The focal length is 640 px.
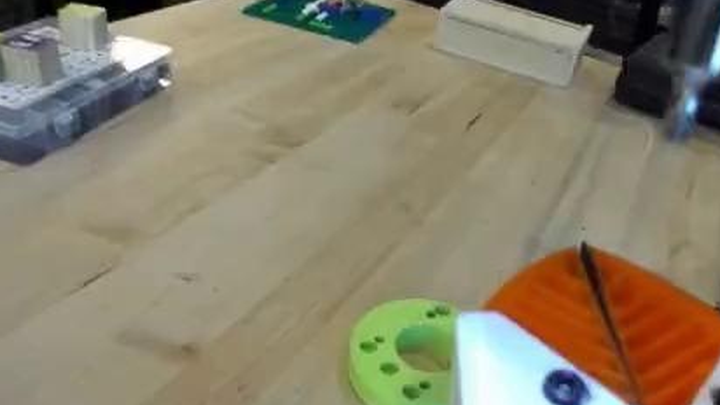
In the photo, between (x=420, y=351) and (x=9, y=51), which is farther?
(x=9, y=51)

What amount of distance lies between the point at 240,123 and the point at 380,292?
9.69 inches

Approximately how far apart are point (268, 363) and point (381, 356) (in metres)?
0.07

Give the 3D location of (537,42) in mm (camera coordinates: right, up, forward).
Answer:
(219, 197, 775)

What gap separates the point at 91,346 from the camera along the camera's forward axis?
0.36 m

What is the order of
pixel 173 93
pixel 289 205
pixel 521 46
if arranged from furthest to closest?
pixel 521 46
pixel 173 93
pixel 289 205

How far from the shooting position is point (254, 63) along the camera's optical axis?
0.71 m

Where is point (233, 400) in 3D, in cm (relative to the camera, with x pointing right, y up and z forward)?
(-6.6, -10.4, 33.9)

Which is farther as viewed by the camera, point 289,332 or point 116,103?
point 116,103

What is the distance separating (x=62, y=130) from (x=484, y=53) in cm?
49.9

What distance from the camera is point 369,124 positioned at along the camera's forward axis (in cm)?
62.2

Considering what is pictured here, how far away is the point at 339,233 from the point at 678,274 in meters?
0.27

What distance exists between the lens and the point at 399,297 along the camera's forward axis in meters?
0.42

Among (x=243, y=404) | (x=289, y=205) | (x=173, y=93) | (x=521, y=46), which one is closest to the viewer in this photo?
(x=243, y=404)

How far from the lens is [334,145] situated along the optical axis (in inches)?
22.75

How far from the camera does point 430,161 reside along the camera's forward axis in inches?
22.61

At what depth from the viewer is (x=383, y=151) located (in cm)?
57.9

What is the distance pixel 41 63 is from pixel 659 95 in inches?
25.29

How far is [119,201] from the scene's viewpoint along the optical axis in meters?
0.47

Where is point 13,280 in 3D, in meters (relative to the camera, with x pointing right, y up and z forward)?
(-0.202, -0.046, 0.397)

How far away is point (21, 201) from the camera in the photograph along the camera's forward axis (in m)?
0.46

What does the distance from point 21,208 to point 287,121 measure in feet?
0.77

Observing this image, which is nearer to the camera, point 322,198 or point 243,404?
point 243,404
